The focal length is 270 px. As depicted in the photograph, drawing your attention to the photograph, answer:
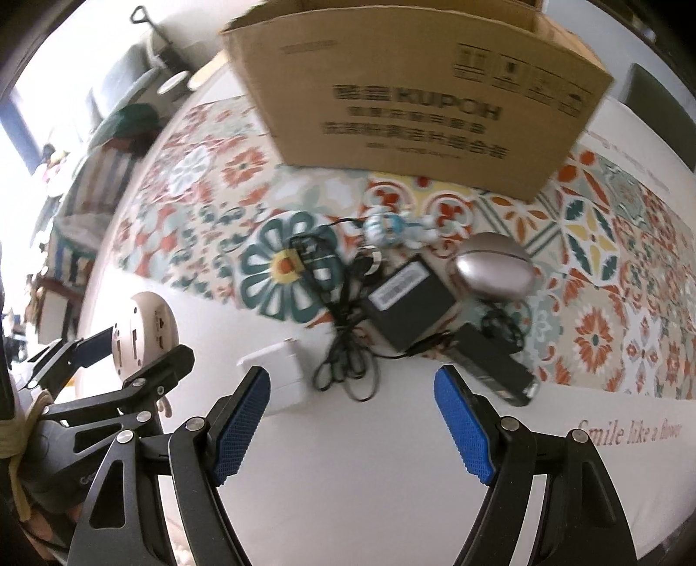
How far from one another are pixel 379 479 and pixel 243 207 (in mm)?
257

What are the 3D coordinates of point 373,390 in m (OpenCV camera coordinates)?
(0.015, 0.062, 0.177)

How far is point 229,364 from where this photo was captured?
0.20m

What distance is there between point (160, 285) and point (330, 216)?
18.7cm

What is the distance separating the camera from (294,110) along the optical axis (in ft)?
0.50

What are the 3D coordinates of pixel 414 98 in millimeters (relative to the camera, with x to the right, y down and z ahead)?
(37, -120, 125)

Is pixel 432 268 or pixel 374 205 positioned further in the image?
pixel 374 205

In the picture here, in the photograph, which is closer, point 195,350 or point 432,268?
point 432,268

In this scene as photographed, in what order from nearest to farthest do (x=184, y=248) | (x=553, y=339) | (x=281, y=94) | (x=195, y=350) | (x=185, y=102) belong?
(x=281, y=94), (x=553, y=339), (x=195, y=350), (x=184, y=248), (x=185, y=102)

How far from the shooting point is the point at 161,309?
133mm

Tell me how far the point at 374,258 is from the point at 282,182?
120 mm

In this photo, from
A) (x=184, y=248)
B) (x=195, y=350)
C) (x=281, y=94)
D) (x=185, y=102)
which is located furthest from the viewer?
(x=185, y=102)

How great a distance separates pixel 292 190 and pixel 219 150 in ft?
0.44

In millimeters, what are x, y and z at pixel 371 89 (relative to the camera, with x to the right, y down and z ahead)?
(12, -127, 125)

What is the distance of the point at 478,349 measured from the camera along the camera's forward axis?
5.86 inches

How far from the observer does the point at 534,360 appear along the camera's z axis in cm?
16.5

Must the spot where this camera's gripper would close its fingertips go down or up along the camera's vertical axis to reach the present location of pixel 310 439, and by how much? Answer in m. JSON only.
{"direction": "down", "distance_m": 0.065}

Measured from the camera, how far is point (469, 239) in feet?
0.56

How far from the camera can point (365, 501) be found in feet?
0.52

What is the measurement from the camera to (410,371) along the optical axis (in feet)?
0.58

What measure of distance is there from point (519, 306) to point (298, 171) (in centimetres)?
22.3

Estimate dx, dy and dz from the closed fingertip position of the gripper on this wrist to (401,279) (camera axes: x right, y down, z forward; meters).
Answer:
(0.029, -0.049, 0.032)

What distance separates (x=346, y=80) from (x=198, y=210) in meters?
0.20

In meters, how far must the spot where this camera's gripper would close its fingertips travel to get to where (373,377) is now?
0.06

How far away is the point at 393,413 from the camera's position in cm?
17.3

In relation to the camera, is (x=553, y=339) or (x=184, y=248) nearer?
(x=553, y=339)

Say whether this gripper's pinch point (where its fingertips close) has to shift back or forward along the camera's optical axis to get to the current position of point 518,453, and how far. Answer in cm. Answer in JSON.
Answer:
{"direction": "back", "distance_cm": 7.4}
